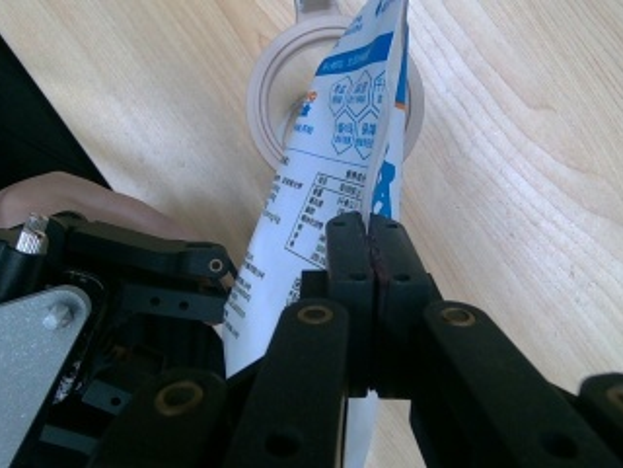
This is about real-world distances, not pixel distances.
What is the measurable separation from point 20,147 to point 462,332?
14.44 inches

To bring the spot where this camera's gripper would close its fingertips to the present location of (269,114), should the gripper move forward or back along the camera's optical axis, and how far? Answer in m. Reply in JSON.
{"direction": "forward", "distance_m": 0.080}

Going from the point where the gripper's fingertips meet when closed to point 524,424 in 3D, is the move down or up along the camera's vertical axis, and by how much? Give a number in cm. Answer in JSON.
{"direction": "down", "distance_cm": 1.6}

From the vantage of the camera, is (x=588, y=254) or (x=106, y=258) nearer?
(x=106, y=258)

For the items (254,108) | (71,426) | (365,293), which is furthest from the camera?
(254,108)

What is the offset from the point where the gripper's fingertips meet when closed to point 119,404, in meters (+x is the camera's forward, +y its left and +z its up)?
(0.018, 0.071, -0.045)

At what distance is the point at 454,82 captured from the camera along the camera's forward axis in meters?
0.276

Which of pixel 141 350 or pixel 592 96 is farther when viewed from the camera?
pixel 592 96

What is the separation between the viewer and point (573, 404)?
58 mm

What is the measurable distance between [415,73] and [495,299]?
0.543ft

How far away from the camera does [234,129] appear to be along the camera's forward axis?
284mm

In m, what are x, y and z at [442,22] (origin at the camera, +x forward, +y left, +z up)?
(0.276, -0.087, 0.140)

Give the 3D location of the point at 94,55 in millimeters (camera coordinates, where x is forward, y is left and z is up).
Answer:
(289, 146, 120)

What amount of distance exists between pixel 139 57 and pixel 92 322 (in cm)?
21.2

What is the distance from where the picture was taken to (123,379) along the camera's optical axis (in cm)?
13.1

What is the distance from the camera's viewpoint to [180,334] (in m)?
0.158

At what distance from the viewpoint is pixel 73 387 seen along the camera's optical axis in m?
0.135

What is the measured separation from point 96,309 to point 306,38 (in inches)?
5.47

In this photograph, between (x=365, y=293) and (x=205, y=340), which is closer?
(x=365, y=293)

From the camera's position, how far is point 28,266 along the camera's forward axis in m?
0.129

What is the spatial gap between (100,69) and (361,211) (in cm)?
24.8

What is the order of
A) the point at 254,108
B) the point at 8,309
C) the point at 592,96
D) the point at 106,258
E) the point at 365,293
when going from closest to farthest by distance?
the point at 365,293 → the point at 8,309 → the point at 106,258 → the point at 254,108 → the point at 592,96

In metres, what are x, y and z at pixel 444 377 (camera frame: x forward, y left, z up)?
(0.064, -0.020, -0.022)

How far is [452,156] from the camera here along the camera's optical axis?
0.910ft

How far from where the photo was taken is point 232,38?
0.283 m

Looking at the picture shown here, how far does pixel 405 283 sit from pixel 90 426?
4.51 inches

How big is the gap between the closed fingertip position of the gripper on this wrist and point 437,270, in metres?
0.183
